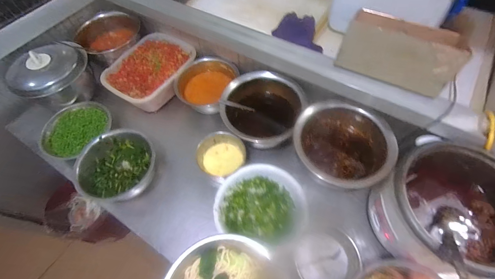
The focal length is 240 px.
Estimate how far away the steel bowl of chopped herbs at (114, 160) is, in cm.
74.7
